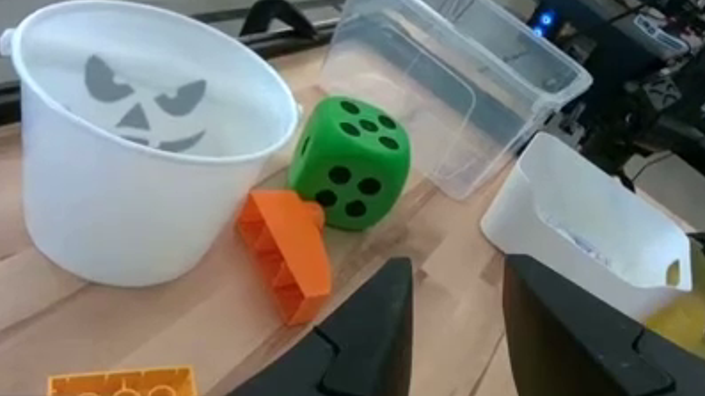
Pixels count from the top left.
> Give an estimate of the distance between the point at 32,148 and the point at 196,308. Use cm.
It's about 13 cm.
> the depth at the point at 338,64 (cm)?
Roughly 61 cm.
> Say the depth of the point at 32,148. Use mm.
Roughly 307 mm.
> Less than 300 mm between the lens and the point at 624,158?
No.
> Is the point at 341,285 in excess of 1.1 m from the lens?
No.
